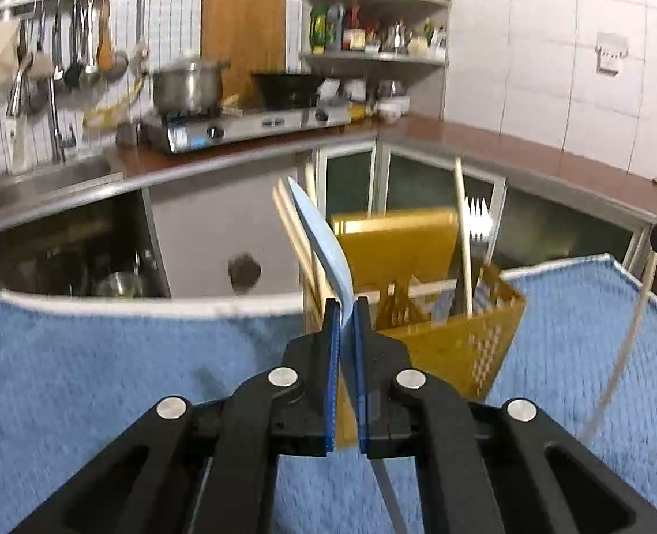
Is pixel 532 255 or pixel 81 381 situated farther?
pixel 532 255

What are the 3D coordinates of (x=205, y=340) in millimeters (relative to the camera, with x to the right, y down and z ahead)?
(-131, 81, 361)

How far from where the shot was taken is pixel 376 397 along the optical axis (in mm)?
74

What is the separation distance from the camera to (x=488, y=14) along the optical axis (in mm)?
1226

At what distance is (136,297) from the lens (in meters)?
1.083

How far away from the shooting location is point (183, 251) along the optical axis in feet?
3.391

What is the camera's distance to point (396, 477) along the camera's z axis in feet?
0.788

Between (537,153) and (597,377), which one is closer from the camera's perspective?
(597,377)

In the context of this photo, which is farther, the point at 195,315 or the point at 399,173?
the point at 399,173

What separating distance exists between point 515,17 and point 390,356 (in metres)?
1.742

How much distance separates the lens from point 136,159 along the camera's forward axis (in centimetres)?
94.5

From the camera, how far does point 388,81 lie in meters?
1.645

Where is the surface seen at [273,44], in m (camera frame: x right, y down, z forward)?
(-0.267, -1.014, 1.397)

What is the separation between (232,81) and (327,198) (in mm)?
688

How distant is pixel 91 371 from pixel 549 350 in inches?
19.67

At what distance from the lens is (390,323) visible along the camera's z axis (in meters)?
0.293

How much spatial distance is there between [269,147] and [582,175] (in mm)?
1028
